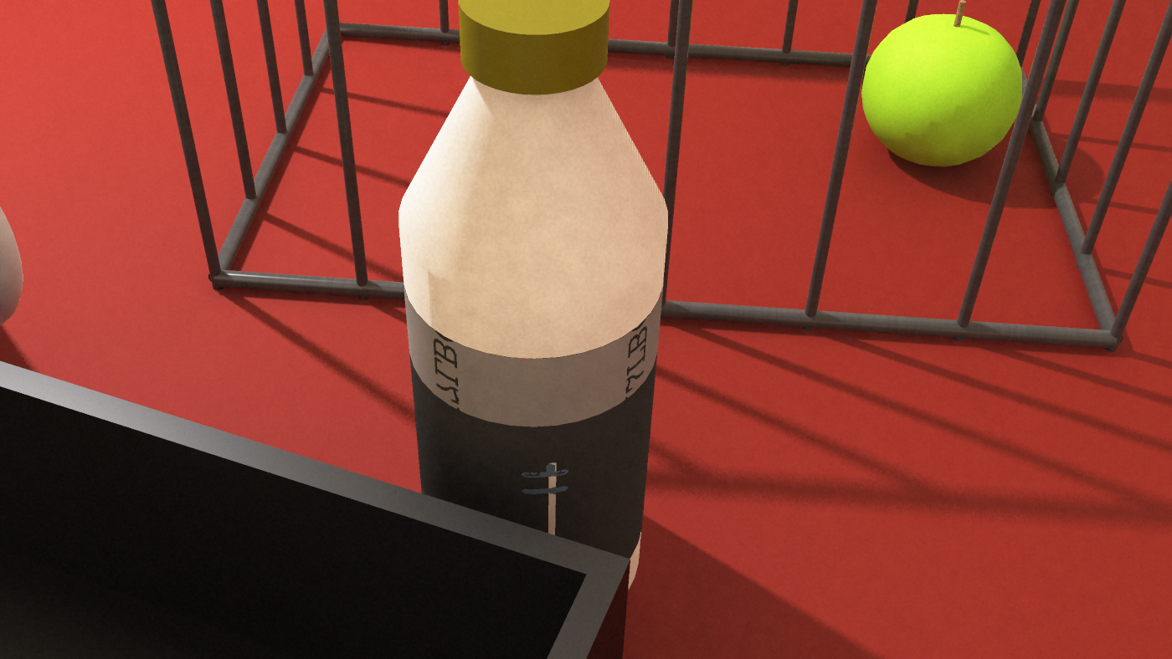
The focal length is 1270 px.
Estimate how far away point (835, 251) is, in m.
0.47
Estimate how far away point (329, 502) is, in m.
0.28
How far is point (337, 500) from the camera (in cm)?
28.0
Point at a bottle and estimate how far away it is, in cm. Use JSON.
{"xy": [536, 283], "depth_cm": 26.1}
